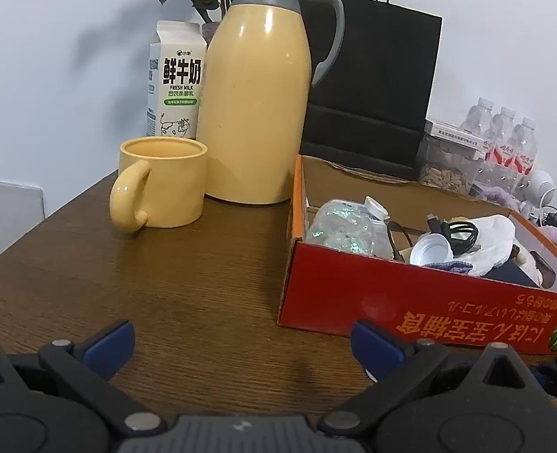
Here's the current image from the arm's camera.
[INFO] which farther the yellow mug at [159, 182] or the thermos at [257, 84]: thermos
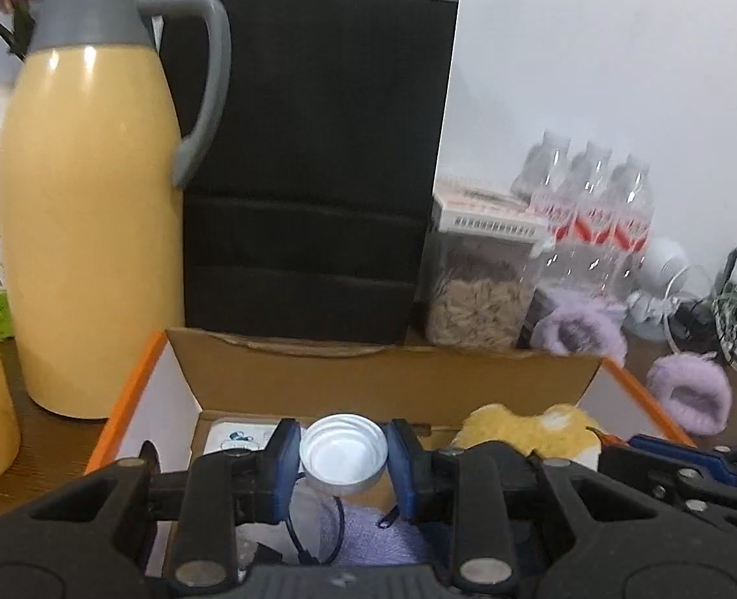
[INFO] which farther the yellow thermos jug at [86, 189] or the small white cap at [342, 452]: yellow thermos jug
